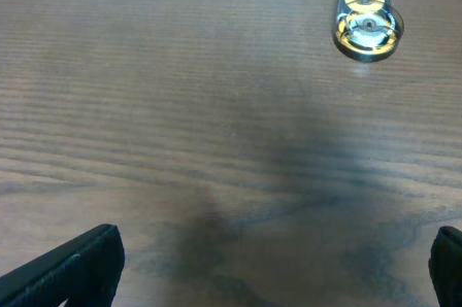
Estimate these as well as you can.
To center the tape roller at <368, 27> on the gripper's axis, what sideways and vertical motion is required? It's 65 mm right and 32 mm up in the gripper's frame.
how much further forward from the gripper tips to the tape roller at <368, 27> 164 mm from the fingertips.
